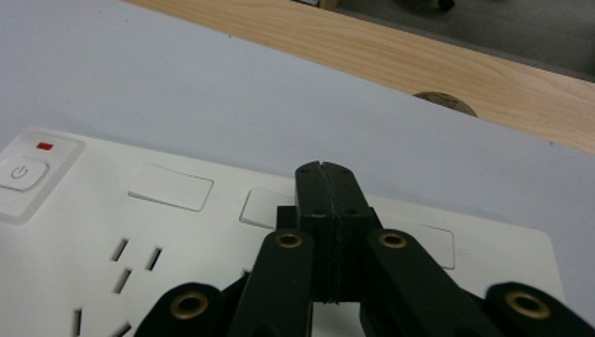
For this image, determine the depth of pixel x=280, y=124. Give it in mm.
170 millimetres
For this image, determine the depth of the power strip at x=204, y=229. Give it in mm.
108 millimetres
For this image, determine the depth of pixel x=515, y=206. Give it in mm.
144 millimetres
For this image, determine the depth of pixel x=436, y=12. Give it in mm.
1400 millimetres
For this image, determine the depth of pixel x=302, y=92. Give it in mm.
185 millimetres
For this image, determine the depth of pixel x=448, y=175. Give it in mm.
153 millimetres
